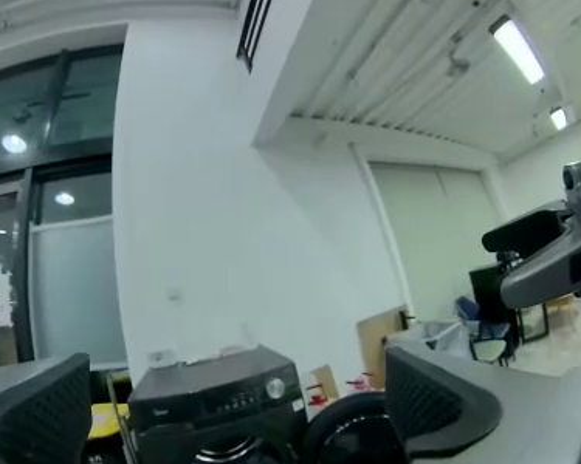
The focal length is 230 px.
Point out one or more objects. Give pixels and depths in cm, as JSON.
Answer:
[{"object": "machine", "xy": [222, 427], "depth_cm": 57.9}]

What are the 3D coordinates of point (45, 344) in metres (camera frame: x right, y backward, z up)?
(-1.833, -1.067, -0.882)

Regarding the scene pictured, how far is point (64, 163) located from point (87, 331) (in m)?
1.51

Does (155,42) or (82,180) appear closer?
(82,180)

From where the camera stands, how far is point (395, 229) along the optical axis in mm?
2453

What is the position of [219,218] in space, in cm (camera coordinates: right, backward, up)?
(-50.5, -161.1, 9.8)

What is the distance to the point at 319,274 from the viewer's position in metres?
1.81

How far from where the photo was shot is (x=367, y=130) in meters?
2.50

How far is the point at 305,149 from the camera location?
2.14m

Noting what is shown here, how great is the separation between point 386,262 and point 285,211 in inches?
41.66

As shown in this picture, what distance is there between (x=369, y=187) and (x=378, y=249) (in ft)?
2.02

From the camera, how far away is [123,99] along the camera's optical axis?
5.105ft

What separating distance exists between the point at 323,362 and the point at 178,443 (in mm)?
1279

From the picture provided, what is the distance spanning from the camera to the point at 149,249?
53.08 inches

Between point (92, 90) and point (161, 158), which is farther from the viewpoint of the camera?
point (92, 90)

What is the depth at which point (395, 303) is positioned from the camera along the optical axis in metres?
2.04

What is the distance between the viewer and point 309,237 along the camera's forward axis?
186.8 cm

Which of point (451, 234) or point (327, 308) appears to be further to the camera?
point (451, 234)
